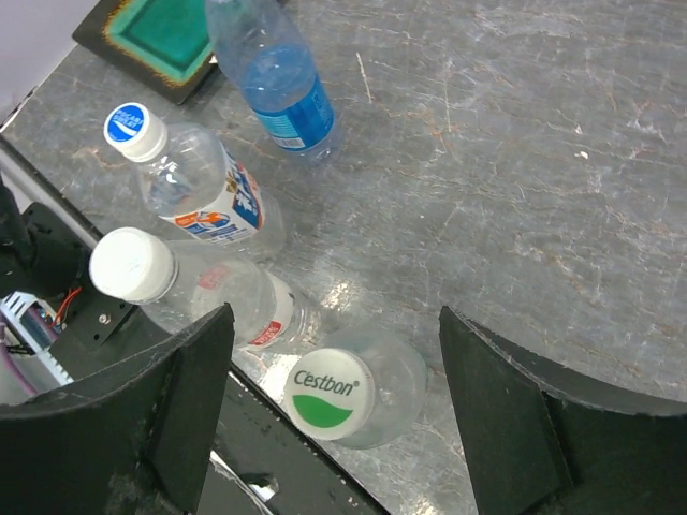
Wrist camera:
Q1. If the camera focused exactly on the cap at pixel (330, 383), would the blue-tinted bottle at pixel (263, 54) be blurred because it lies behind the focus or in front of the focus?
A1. behind the focus

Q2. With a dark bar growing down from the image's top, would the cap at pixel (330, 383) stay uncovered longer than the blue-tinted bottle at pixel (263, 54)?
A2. yes

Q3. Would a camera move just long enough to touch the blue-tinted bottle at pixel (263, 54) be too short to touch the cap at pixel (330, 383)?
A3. no

